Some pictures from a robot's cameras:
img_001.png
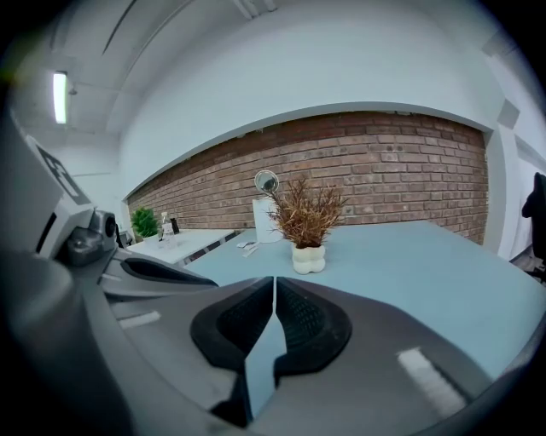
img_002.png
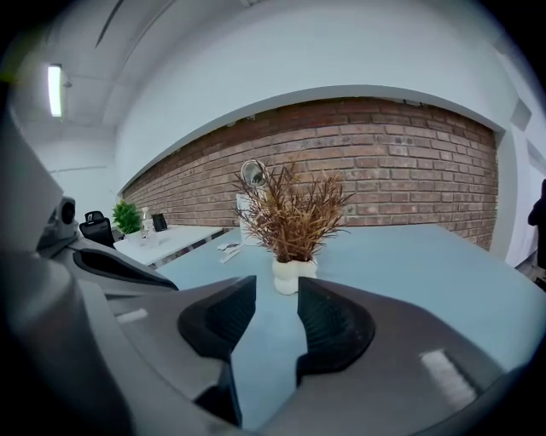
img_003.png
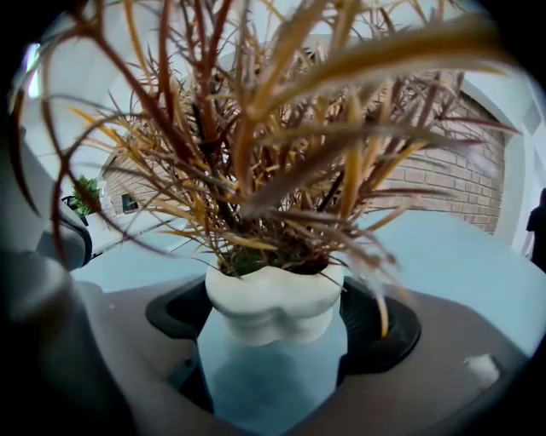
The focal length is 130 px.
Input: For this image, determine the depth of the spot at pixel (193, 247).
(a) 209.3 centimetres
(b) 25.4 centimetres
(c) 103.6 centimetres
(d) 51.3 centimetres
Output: b
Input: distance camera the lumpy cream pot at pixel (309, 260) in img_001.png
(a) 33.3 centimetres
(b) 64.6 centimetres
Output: a
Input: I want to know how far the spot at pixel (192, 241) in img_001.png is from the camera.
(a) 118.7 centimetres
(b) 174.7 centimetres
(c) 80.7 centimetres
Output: c
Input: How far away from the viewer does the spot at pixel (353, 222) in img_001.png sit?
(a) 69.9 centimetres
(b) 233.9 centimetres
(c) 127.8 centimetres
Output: a
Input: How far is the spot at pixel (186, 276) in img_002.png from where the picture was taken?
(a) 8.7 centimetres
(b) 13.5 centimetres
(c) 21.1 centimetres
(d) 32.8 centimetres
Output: d
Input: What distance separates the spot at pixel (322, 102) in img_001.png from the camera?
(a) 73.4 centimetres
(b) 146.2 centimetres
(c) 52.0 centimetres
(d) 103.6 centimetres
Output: c
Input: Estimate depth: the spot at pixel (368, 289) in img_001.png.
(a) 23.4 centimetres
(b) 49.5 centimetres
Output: a
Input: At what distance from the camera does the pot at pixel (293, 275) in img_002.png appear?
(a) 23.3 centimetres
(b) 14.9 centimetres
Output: a
